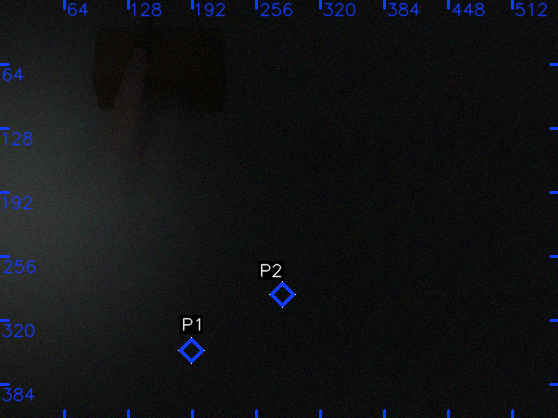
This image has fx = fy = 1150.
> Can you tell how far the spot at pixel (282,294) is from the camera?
Roughly 51.4 centimeters.
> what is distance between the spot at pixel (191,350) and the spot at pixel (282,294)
Straight line: 4.8 centimeters.
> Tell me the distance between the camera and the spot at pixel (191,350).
About 50.0 centimeters from the camera.
